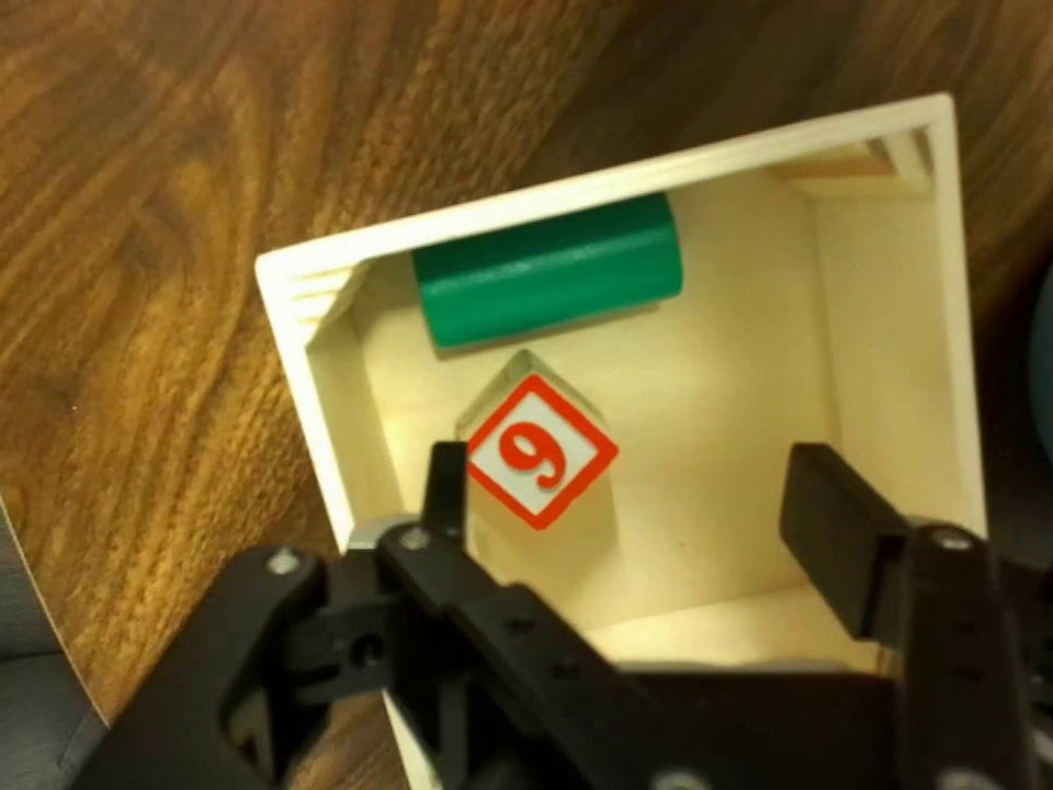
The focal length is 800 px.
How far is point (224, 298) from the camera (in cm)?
21.5
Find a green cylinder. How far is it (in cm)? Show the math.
Location: (550, 272)
Edges: (421, 305), (679, 244)
Size in pixels = √((679 − 421)² + (305 − 244)²) = 265 px
Actual size ≈ 6.1 cm
Distance from the camera = focal length × actual size ÷ size in pixels = 800 × 6.1 ÷ 265 = 18.4 cm
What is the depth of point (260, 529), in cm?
23.1
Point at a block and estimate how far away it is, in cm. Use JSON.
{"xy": [543, 453], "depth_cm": 19.5}
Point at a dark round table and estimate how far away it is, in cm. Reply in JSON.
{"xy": [131, 218], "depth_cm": 21.0}
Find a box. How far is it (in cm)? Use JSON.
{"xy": [960, 329], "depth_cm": 16.0}
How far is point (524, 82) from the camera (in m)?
0.20
